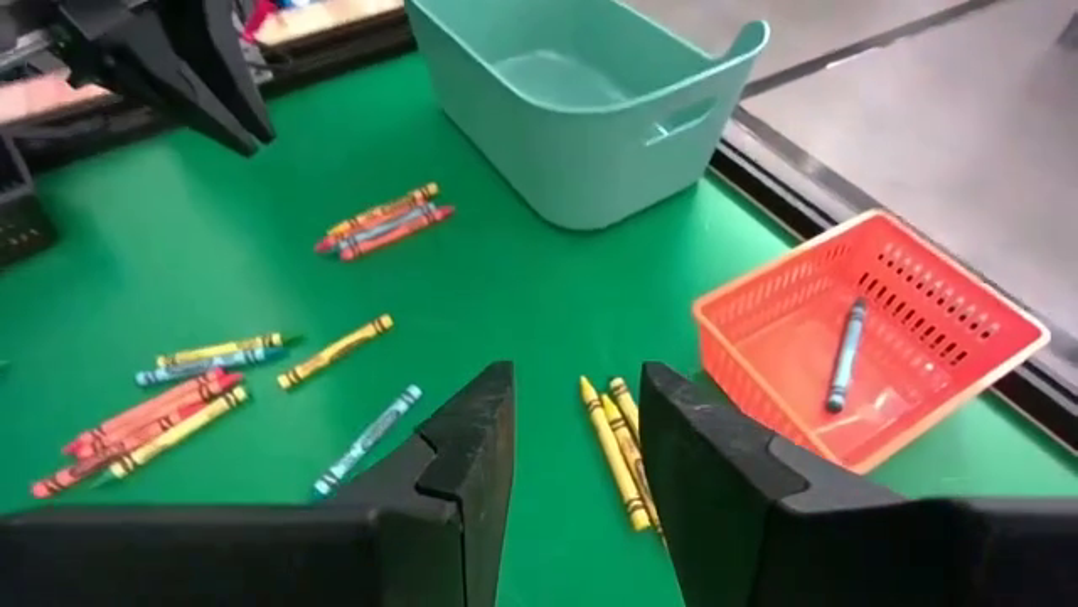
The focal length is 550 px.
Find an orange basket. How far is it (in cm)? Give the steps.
Position in the image: (949, 336)
Edges: (801, 244), (930, 425)
Apparent size = √((930 - 801)² + (425 - 244)²) = 222 px
Physical size ≈ 11.7 cm
Depth = focal length × physical size / apparent size = 550 × 11.7 / 222 = 29.0 cm
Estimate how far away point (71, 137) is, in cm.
48.1
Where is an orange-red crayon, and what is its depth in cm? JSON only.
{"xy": [435, 216], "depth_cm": 42.4}
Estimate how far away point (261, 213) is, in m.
0.44
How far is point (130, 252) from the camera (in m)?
0.42
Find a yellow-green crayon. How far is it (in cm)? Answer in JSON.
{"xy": [272, 339], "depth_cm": 35.6}
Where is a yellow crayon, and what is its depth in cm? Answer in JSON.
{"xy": [379, 326], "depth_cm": 36.4}
